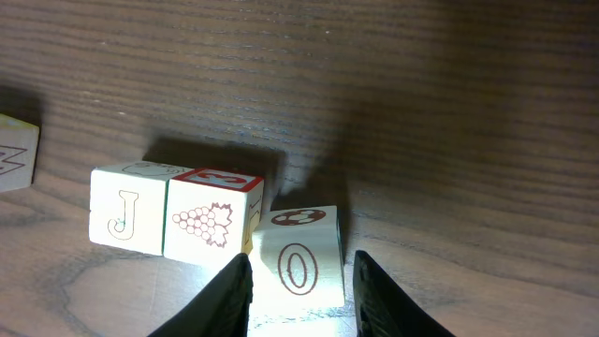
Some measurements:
[INFO] the spot at pixel (428, 277) observed depth: 13cm
[INFO] distance from camera to the spot at pixel (294, 187): 13cm
[INFO] straight-line distance the spot at pixel (499, 110) to the spot at pixel (294, 187): 9cm
[INFO] distance camera to the spot at pixel (583, 129): 12cm
[INFO] distance camera to the spot at pixel (202, 248): 11cm
